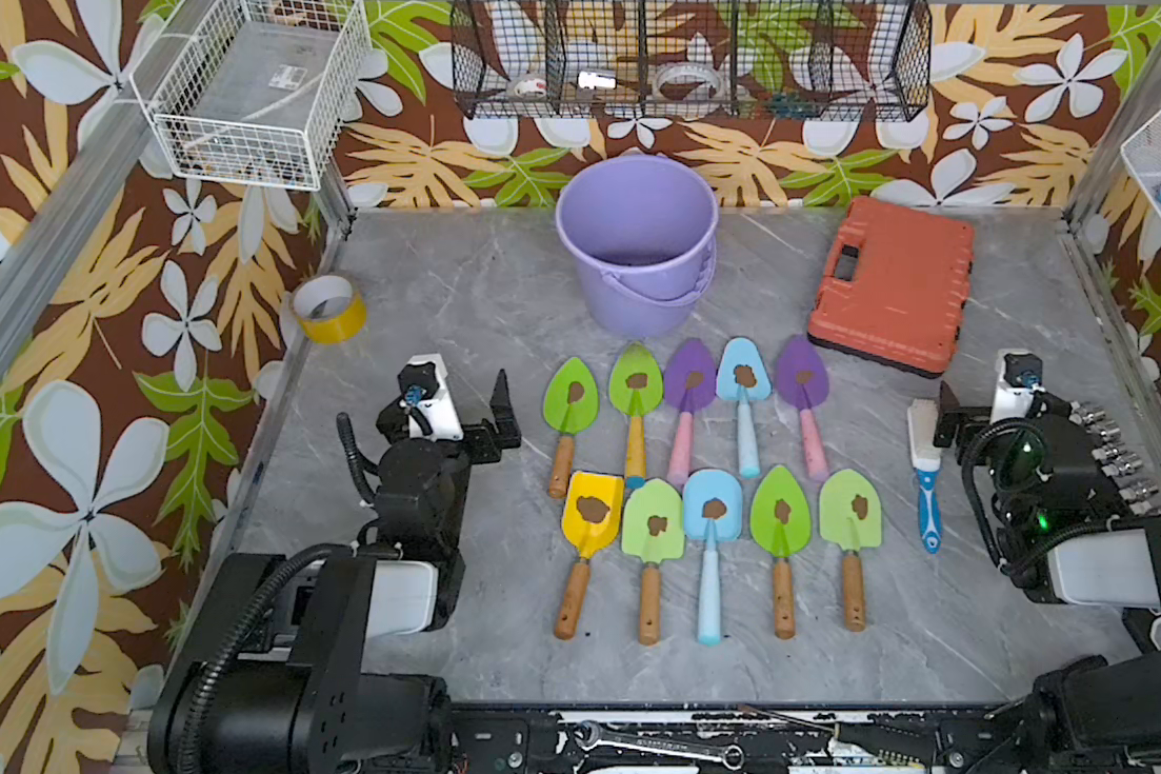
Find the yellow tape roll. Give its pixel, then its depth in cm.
(328, 311), 110.8 cm
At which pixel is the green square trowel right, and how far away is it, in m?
(851, 514), 0.918 m
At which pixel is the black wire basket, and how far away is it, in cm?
(815, 35), 98.1 cm
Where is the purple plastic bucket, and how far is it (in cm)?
(646, 262), 94.0 cm
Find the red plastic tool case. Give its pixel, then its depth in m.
(894, 286), 1.059 m
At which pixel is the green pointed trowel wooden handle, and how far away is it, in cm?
(780, 515), 91.2 cm
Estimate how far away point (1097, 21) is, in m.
1.001
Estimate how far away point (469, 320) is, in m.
1.091
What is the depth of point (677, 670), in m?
0.815
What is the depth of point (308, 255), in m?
1.195
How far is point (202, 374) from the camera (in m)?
0.910
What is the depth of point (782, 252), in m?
1.176
